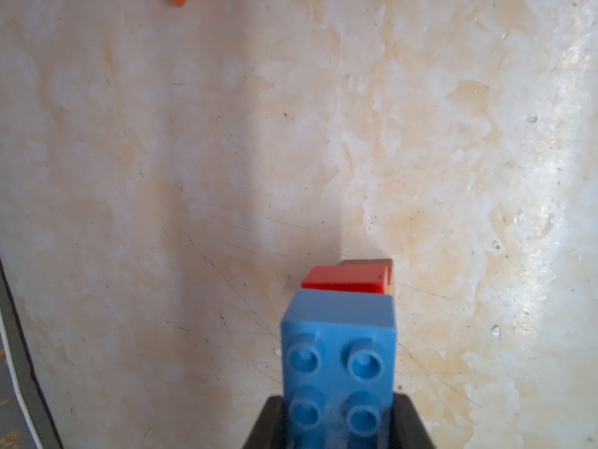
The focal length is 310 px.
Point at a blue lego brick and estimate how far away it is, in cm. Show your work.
Position in the image: (338, 327)
Edge pixels: (286, 402), (392, 402)
Apparent span = 392 - 286 = 106 px
True span ~ 2.8 cm
Distance = focal length * true span / apparent span = 310 * 2.8 / 106 = 8.2 cm
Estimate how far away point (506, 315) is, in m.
0.180
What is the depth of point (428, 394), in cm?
20.1
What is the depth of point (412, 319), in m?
0.192
